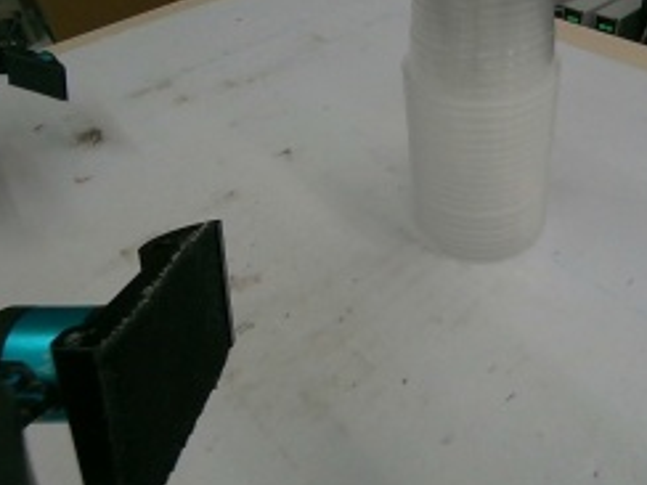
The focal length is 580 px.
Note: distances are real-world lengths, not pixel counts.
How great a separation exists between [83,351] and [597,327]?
0.234 meters

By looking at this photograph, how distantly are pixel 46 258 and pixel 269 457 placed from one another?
19.3 centimetres

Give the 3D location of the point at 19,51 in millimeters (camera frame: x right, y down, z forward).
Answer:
(-190, -122, 385)

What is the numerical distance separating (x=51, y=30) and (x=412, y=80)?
6.488 ft

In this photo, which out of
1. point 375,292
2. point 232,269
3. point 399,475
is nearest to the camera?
point 399,475

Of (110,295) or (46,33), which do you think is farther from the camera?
(46,33)

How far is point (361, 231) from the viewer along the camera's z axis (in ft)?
1.042

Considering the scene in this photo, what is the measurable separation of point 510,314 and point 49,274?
249 millimetres

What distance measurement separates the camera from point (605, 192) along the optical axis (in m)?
0.307

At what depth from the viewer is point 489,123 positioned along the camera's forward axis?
231 millimetres

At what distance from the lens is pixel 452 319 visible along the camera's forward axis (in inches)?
10.39

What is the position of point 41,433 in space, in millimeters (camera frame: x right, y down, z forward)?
(-118, 80, 261)

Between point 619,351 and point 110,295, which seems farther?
point 110,295

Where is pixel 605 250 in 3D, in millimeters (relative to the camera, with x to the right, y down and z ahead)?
(143, 4, 276)

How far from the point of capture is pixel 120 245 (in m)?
0.344

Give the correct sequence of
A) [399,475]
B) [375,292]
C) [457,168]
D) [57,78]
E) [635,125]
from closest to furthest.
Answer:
[399,475], [457,168], [375,292], [635,125], [57,78]

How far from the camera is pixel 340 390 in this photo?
0.812 feet

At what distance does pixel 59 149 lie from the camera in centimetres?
43.6

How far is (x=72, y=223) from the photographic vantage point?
368 mm

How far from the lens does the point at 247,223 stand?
339 millimetres

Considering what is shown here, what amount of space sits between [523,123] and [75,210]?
278 mm

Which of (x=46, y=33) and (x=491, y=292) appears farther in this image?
(x=46, y=33)

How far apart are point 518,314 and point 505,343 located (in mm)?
18
